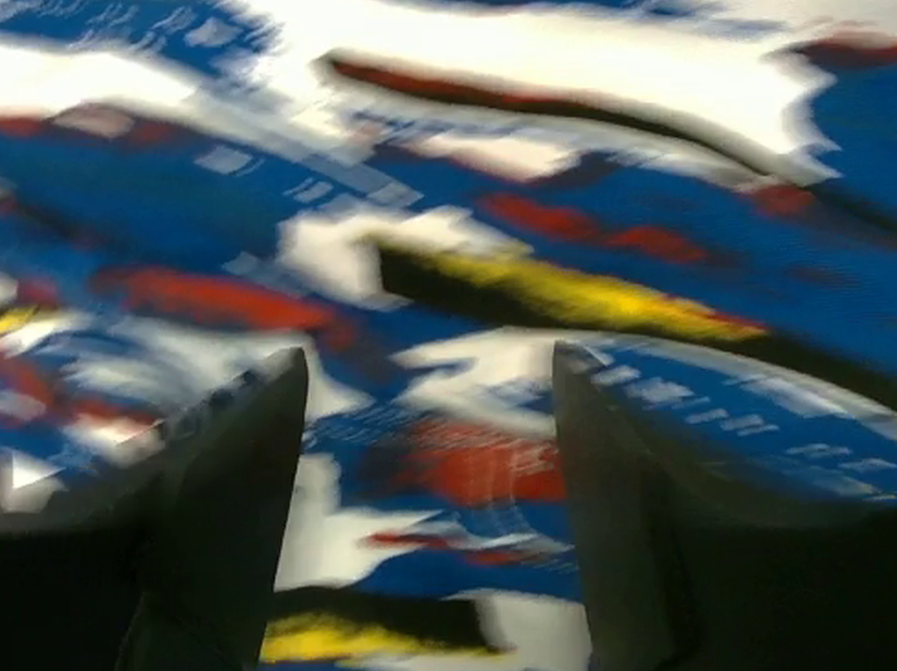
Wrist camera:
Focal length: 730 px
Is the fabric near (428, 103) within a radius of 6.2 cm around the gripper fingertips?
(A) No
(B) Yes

A

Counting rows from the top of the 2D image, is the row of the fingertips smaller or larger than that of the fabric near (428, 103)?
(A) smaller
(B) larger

B

